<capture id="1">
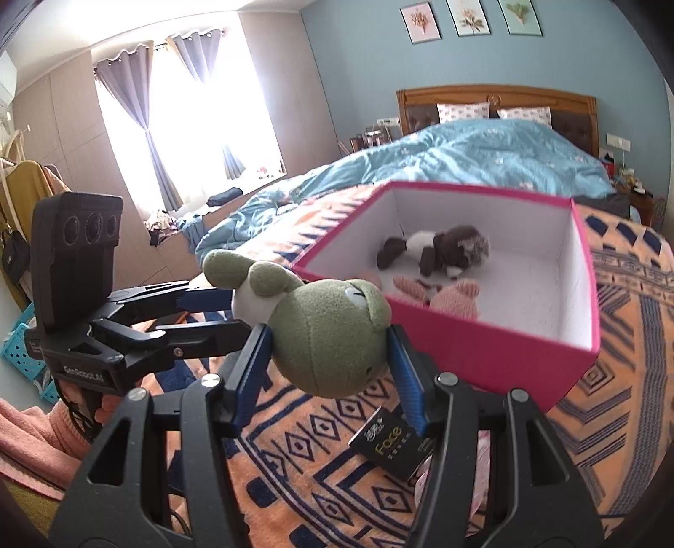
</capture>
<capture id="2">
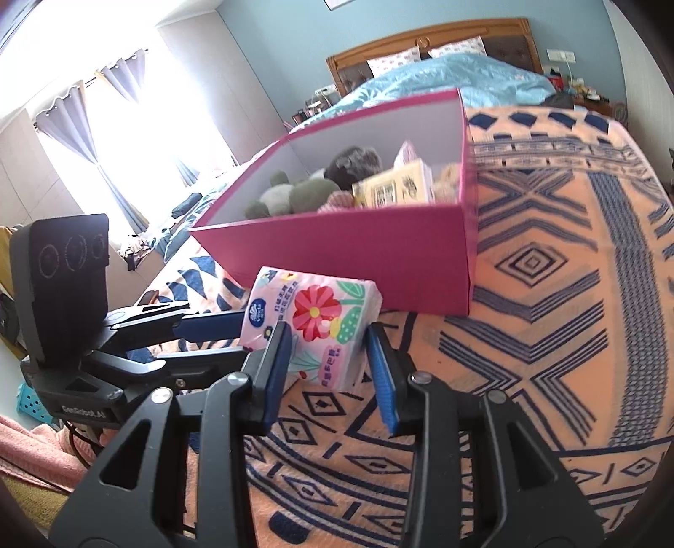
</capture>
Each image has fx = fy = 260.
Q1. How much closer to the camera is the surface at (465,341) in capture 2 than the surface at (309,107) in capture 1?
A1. 7.5 feet

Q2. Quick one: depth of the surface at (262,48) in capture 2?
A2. 6.6 feet

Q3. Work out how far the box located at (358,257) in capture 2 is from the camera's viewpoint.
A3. 0.6 feet

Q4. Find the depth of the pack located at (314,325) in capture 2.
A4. 0.4 feet

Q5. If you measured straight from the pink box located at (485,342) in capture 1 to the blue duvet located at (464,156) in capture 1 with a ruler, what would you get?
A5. 4.0 feet

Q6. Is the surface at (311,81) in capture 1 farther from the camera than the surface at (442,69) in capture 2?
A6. yep

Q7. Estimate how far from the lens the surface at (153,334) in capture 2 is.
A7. 0.5 feet

